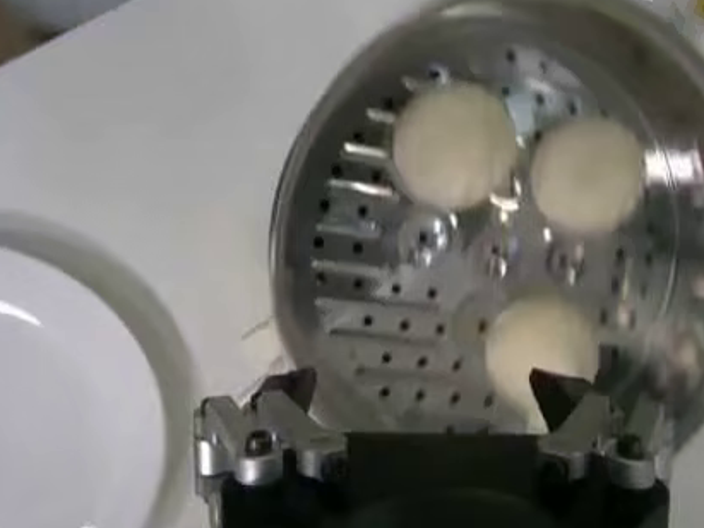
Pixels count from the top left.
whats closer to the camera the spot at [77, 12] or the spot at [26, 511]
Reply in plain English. Should be the spot at [26, 511].
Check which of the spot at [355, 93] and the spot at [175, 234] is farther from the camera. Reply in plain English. the spot at [175, 234]
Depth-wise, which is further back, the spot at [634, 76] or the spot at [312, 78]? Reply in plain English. The spot at [312, 78] lies farther out.
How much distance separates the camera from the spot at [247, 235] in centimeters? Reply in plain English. Maybe 49.0 cm.
